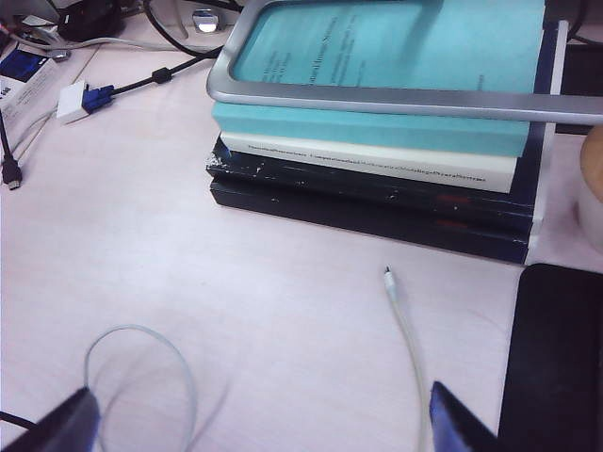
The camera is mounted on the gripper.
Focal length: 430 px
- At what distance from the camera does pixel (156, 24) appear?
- 57.8cm
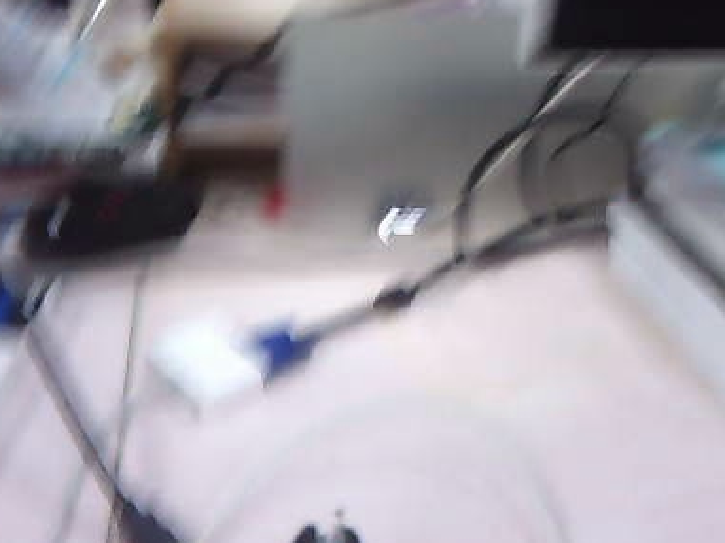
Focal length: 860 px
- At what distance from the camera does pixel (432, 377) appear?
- 49.1cm
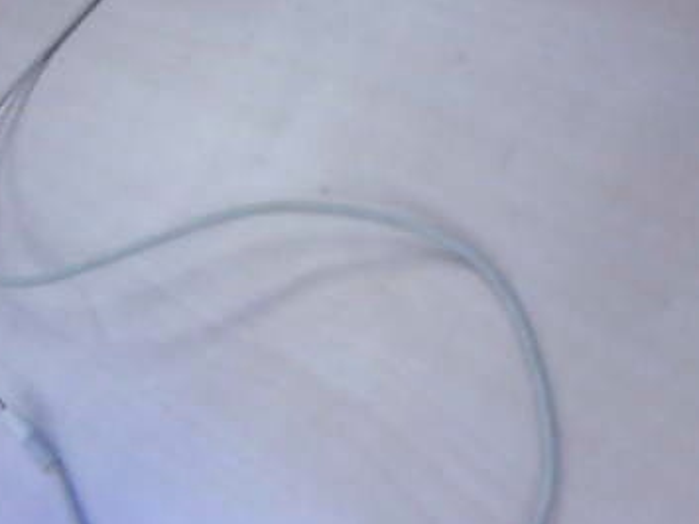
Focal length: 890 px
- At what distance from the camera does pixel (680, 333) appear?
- 23.1cm
